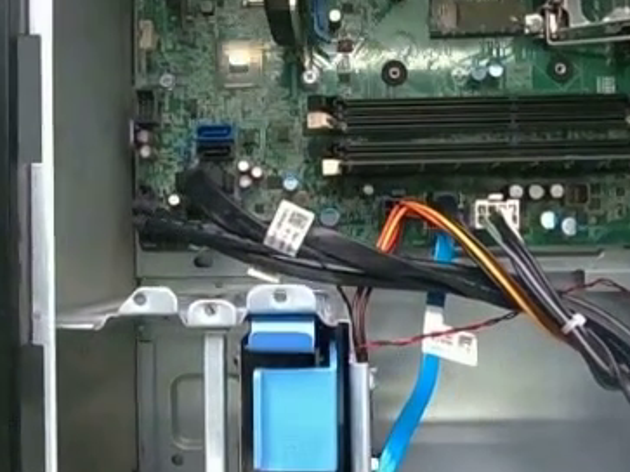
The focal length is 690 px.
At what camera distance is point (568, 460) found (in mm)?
332

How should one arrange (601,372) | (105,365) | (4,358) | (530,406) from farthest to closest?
(530,406) > (105,365) > (601,372) > (4,358)

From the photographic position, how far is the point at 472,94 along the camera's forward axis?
320 millimetres

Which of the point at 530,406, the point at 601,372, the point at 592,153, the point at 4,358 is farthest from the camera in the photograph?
the point at 530,406

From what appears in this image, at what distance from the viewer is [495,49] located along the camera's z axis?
1.055 ft

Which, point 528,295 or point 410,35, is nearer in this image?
point 528,295

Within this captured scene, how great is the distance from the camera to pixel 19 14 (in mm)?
168

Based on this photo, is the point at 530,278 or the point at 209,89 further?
the point at 209,89

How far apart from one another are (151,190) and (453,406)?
17.7cm

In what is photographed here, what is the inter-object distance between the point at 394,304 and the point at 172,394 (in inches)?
4.59

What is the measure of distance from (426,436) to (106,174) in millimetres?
192

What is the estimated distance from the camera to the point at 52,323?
0.556 ft

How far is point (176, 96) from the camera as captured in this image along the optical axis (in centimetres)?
32.3

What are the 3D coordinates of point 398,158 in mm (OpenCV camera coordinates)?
(37, -34, 310)

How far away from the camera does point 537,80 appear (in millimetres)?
320

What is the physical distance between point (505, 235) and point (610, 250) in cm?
7.7

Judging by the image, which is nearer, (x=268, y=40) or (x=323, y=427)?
(x=323, y=427)

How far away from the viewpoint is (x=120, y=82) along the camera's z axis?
300 millimetres

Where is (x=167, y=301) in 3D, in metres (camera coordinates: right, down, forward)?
(-0.038, 0.017, 0.177)

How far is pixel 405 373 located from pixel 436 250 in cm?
8.0

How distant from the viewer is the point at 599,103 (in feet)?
1.023

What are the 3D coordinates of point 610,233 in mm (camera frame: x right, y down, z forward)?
(135, -1, 318)

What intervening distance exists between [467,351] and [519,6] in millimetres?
161
